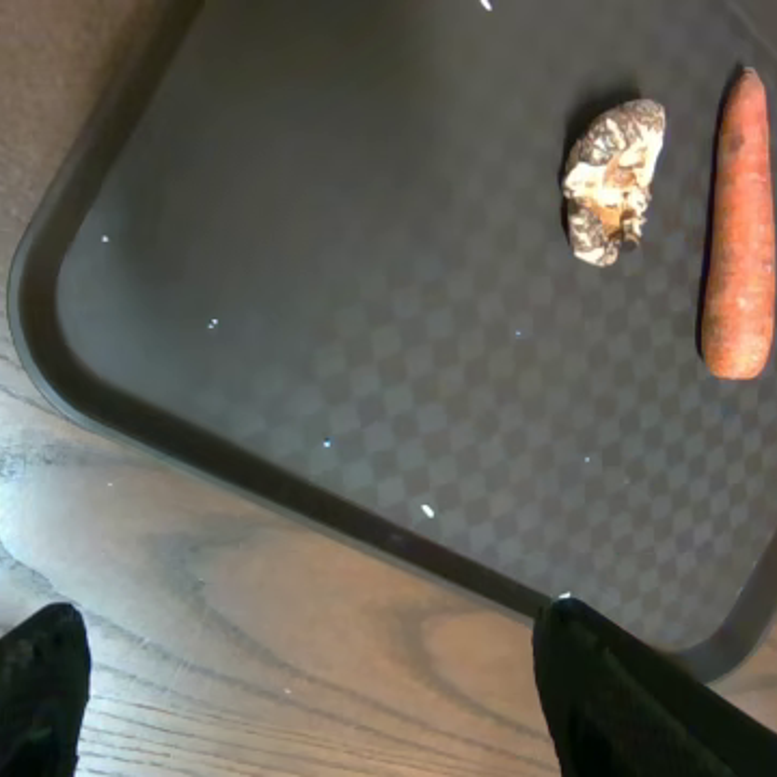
- Which direction should a lid resting on the small brownish food scrap near (607, 173) be shifted in the image to cover the orange carrot near (737, 303) instead, left or right?
- Right.
- Poking the small brownish food scrap near (607, 173) so it drifts toward the orange carrot near (737, 303): right or left side, as the camera sees it?
- Left.
- Which side of the photo, top or bottom, should a crop start from so that the orange carrot near (737, 303) disappears before the small brownish food scrap near (607, 173)?
- Bottom.
